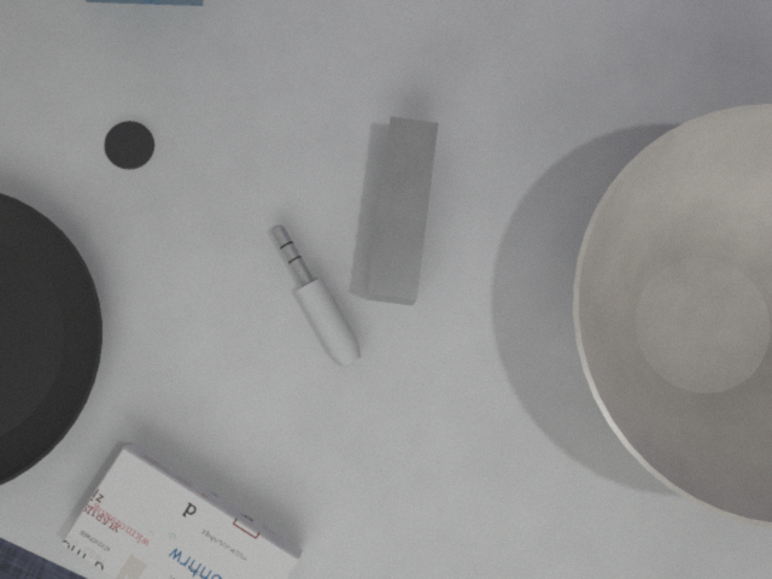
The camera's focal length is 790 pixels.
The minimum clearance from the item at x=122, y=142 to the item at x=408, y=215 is 10.5 cm.
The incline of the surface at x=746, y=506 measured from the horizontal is 62°.
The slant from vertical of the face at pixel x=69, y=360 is 67°.
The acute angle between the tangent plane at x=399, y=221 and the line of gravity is 90°.
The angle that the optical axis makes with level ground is 83°.
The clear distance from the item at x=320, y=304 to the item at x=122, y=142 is 6.6 cm.
